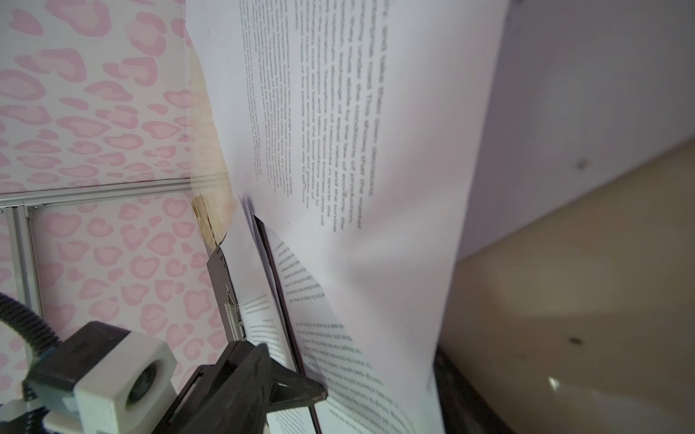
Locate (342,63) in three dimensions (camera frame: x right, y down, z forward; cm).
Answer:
(-0.1, -6.1, 10.2)

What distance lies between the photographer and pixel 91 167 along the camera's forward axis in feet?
2.065

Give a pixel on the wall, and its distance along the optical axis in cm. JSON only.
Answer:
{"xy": [94, 131], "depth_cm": 52.3}

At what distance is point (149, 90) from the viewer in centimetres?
47.0

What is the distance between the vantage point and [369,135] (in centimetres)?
9.7

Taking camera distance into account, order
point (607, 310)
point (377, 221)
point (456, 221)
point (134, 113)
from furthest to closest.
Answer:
point (134, 113) > point (377, 221) > point (456, 221) > point (607, 310)

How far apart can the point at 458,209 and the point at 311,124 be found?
0.090 m

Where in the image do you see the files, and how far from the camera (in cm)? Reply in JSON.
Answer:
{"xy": [395, 169], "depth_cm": 9.0}

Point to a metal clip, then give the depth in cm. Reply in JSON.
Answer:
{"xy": [234, 306], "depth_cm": 40.4}

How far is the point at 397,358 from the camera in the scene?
11.2 cm

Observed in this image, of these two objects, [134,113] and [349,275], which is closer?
[349,275]

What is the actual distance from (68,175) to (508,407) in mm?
962

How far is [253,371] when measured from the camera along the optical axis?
3.03 inches

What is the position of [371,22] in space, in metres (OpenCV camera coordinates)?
(0.009, -0.065, 0.086)

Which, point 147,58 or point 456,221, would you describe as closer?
point 456,221

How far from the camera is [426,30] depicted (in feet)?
0.235

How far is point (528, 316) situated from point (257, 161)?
0.210 meters

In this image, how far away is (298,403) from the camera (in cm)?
19.4

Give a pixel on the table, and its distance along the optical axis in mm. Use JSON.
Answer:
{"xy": [564, 300], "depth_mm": 59}

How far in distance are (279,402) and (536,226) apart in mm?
227

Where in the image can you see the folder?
(217, 268)

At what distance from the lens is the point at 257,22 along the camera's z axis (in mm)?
162
